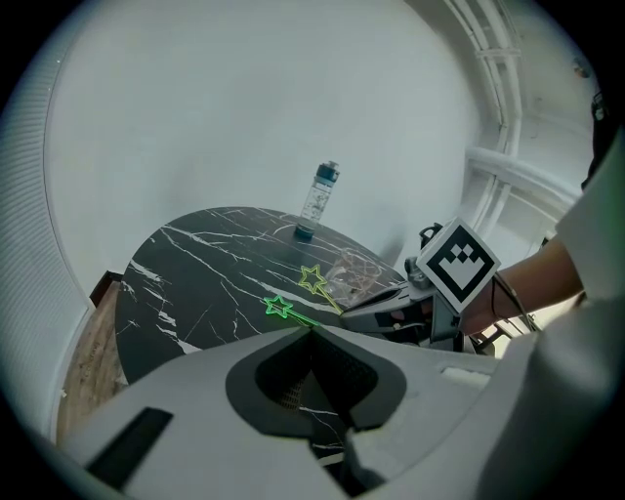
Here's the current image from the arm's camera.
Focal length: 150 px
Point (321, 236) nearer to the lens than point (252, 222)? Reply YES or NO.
NO
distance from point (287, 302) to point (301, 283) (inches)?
2.4 in
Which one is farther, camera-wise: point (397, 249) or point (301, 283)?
point (397, 249)
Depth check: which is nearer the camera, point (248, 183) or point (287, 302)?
point (287, 302)
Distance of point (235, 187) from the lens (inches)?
24.6 in
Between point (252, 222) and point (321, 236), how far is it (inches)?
10.8 in
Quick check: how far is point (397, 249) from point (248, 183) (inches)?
55.0 in
